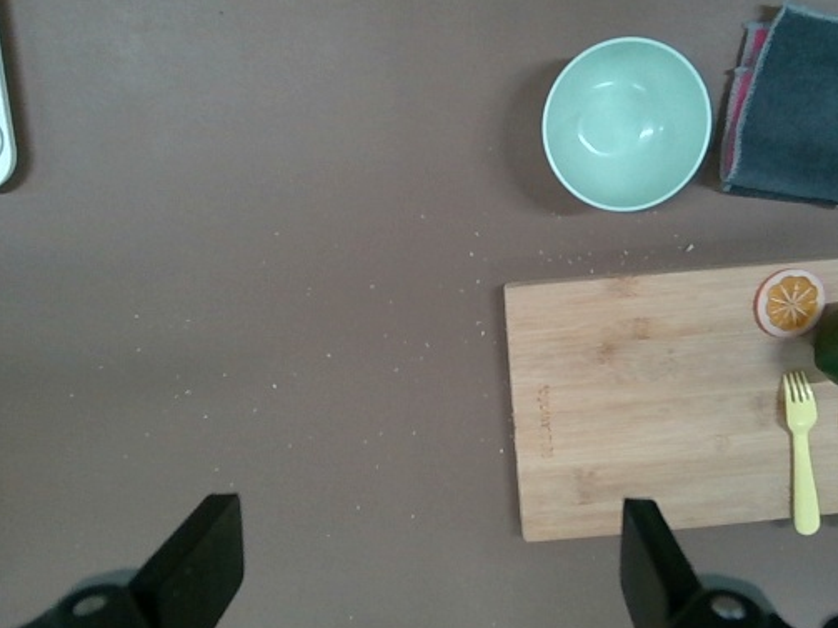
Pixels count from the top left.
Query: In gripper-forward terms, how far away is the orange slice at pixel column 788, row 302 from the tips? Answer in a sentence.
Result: The forward distance from the fingertips along the gripper's pointing direction to the orange slice at pixel column 788, row 302 is 35.9 centimeters.
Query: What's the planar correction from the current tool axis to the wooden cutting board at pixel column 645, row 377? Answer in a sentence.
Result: To center the wooden cutting board at pixel column 645, row 377 on the tool axis, the gripper moves 15.2 centimeters to the right and 6.5 centimeters down.
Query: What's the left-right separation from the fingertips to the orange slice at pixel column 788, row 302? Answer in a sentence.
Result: Taken left-right from the claw, the orange slice at pixel column 788, row 302 is located 26.5 centimeters to the right.
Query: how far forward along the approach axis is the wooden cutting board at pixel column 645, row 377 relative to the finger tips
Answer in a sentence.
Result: In the gripper's forward direction, the gap from the tips to the wooden cutting board at pixel column 645, row 377 measures 36.8 centimeters.
